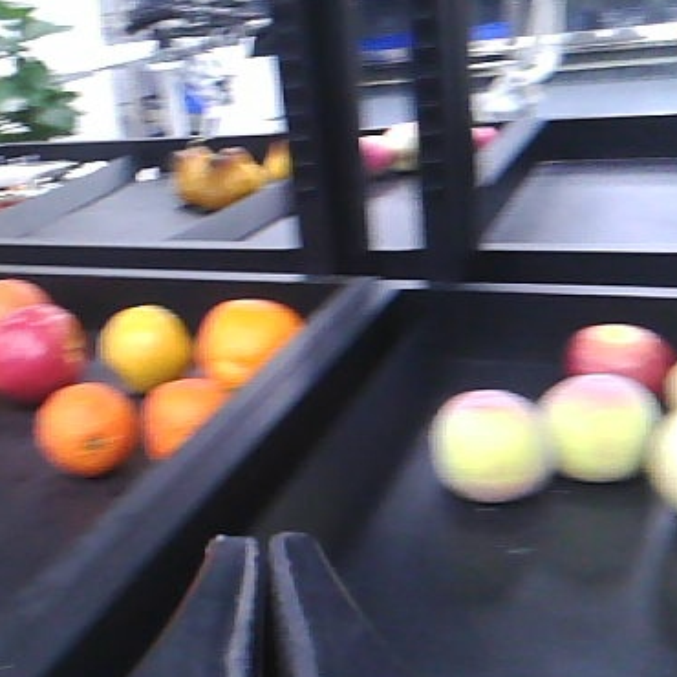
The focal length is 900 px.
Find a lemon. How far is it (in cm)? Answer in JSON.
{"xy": [143, 343], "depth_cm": 83.0}
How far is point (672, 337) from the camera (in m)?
0.769
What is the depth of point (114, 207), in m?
1.652
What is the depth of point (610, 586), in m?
0.538
